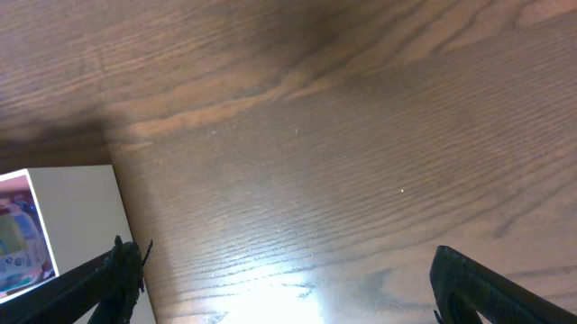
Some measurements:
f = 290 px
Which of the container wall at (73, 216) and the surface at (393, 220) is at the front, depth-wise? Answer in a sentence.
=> Between the container wall at (73, 216) and the surface at (393, 220), the lens is nearest to the container wall at (73, 216).
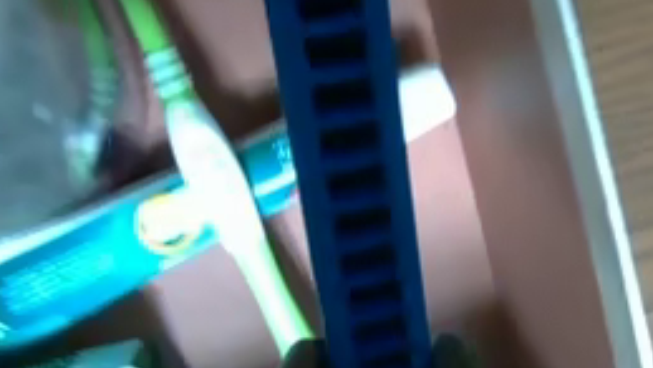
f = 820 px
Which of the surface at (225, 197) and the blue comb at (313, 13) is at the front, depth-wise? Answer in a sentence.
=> Between the surface at (225, 197) and the blue comb at (313, 13), the lens is nearest to the blue comb at (313, 13).
